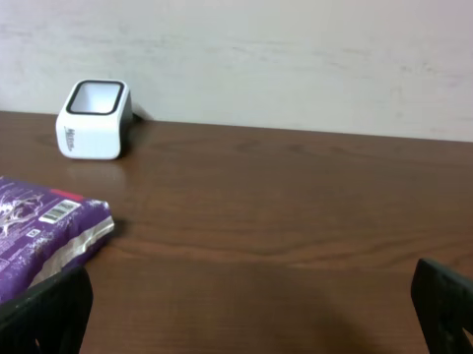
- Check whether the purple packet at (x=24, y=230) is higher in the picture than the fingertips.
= yes
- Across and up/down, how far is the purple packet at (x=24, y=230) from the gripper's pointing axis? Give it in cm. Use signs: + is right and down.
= -17.9, 7.5
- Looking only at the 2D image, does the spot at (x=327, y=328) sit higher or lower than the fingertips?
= lower
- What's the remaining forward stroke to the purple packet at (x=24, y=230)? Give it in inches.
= 5.5
